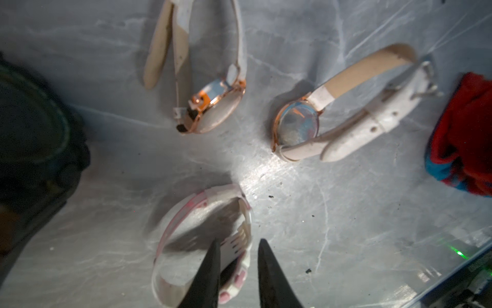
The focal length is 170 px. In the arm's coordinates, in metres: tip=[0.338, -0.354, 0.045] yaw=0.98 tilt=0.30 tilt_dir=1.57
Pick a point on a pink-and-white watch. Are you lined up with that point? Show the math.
Pink-and-white watch: pixel (220, 192)
Spot straight below the gripper: (237, 239)
Offset right in the image ≈ -0.008 m
Offset up in the image ≈ 0.024 m
Image right, in the arm's axes = (cos(yaw), sin(yaw)) = (cos(0.98), sin(0.98)) = (0.557, 0.830)
Image up, in the arm's axes = (-sin(yaw), cos(yaw)) = (-0.830, 0.557)
Move = offset right · image right + offset up · image up = -0.008 · (0.557, 0.830) + 0.024 · (-0.830, 0.557) = (-0.024, 0.007) m
Goal = tip + move = (0.338, -0.354) + (-0.024, 0.007) = (0.314, -0.347) m
Distance to move = √((-0.024)² + 0.007²) = 0.025 m
Lined up (within 0.02 m)? 0.025 ≥ 0.02, so no
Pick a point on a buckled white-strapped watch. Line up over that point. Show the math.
Buckled white-strapped watch: pixel (296, 125)
Spot straight below the gripper: (237, 239)
Offset right in the image ≈ 0.038 m
Offset up in the image ≈ 0.059 m
Image right, in the arm's axes = (cos(yaw), sin(yaw)) = (cos(0.98), sin(0.98)) = (0.557, 0.830)
Image up, in the arm's axes = (-sin(yaw), cos(yaw)) = (-0.830, 0.557)
Move = offset right · image right + offset up · image up = 0.038 · (0.557, 0.830) + 0.059 · (-0.830, 0.557) = (-0.028, 0.064) m
Goal = tip + move = (0.338, -0.354) + (-0.028, 0.064) = (0.310, -0.290) m
Distance to move = √((-0.028)² + 0.064²) = 0.070 m
Lined up to begin with (within 0.02 m)? 0.070 ≥ 0.02, so no
